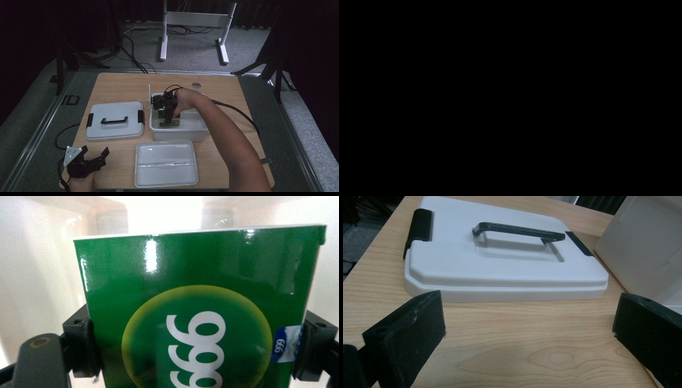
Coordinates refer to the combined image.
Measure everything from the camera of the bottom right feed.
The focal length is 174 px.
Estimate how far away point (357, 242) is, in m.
1.037
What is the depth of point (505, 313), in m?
0.173
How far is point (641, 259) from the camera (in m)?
0.233
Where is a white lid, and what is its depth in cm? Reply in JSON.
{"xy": [503, 271], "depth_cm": 17.2}
